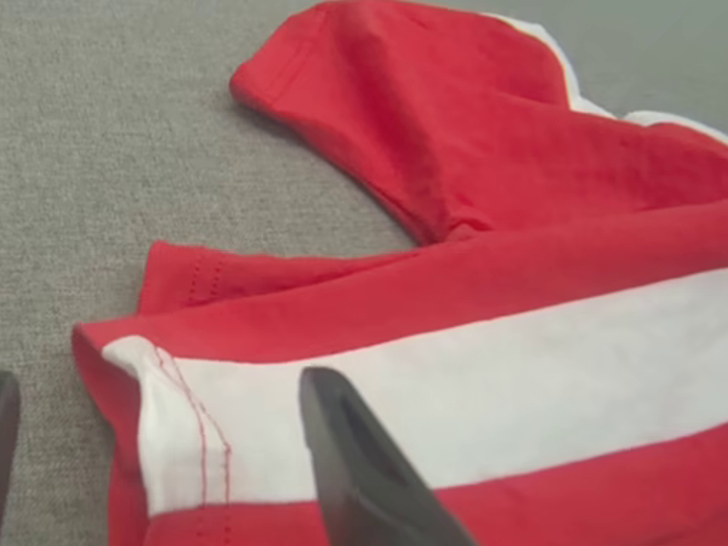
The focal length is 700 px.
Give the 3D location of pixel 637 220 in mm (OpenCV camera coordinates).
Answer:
(68, -13, 207)

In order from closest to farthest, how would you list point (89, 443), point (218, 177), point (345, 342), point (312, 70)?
point (89, 443) < point (345, 342) < point (218, 177) < point (312, 70)

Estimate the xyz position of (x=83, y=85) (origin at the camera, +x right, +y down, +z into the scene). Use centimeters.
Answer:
(-9.3, -6.4, 22.8)

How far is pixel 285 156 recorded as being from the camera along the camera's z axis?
237 millimetres

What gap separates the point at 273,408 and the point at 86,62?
0.164 meters

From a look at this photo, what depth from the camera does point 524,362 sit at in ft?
0.581

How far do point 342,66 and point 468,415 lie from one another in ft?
0.473

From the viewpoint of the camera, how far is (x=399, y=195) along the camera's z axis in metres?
0.231

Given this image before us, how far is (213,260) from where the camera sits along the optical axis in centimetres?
17.2

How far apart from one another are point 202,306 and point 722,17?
3.028 ft

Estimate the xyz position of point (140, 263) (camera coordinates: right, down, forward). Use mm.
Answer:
(-58, -2, 180)

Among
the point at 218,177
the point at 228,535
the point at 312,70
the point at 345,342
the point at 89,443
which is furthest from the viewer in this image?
the point at 312,70

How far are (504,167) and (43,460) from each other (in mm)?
169

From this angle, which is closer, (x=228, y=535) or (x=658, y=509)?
(x=228, y=535)

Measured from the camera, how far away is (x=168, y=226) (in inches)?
7.60

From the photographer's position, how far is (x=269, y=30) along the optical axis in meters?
0.310

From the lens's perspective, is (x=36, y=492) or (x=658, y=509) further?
(x=658, y=509)

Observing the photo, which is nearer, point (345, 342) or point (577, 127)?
point (345, 342)

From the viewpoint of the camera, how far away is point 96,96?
0.742ft

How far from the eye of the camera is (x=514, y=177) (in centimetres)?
24.3

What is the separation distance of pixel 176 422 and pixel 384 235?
0.394 ft

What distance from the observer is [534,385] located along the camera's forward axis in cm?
17.5

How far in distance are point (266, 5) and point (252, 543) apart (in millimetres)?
273
